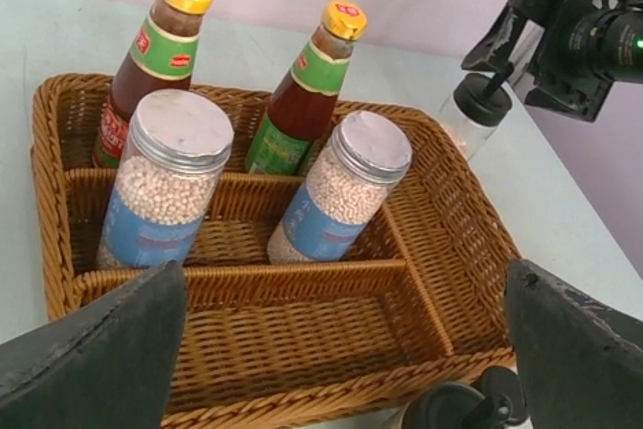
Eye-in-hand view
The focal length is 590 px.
Operator check: the bottle @ (160, 58) left or right of TCP?
Answer: left
How much further along its pointing direction must the tool tip go to reach the level of the brown wicker divided tray @ (320, 340) in m?
Answer: 0.135
Estimate how far the brown wicker divided tray @ (320, 340) sits to the left or right of the gripper tips. I need it in m. Count right as positive.
Answer: -0.022
